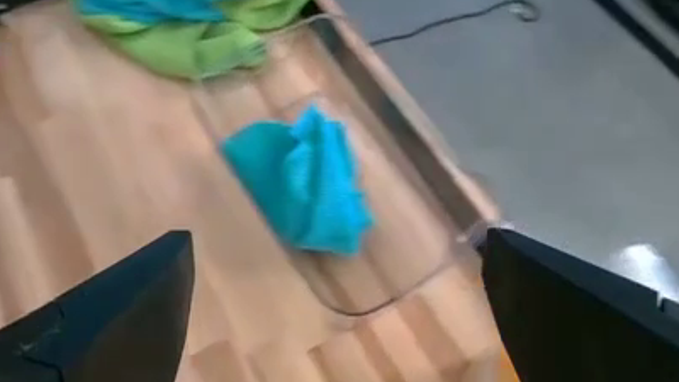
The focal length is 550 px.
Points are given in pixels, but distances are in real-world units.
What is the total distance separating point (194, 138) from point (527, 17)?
1578 millimetres

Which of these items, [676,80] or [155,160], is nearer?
[155,160]

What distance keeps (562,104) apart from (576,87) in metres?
0.09

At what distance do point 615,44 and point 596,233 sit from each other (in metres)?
0.69

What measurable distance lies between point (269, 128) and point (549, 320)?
18.22 inches

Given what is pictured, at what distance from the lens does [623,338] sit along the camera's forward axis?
7.2 centimetres

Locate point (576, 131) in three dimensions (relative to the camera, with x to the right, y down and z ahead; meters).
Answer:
(0.688, -0.177, 1.663)

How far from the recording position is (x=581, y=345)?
0.264 ft

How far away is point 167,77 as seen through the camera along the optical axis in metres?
0.60

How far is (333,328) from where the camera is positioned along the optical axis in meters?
0.49

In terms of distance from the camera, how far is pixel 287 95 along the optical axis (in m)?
0.60

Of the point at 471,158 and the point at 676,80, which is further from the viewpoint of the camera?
the point at 676,80

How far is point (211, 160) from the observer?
556 mm

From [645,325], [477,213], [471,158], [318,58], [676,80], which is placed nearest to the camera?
[645,325]

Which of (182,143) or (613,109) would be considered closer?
(182,143)

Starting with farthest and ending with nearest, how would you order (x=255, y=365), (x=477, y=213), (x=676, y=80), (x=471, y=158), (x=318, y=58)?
(x=676, y=80), (x=471, y=158), (x=318, y=58), (x=477, y=213), (x=255, y=365)

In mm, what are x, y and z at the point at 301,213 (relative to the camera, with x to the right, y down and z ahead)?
(-34, 18, 476)

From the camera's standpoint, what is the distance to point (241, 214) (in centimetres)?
53.4

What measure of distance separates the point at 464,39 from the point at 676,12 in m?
0.70

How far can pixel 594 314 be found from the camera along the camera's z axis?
0.253 feet

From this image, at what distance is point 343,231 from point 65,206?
276 millimetres

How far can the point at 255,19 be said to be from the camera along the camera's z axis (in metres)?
0.61

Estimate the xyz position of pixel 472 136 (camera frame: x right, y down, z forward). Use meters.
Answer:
(0.382, -0.160, 1.627)
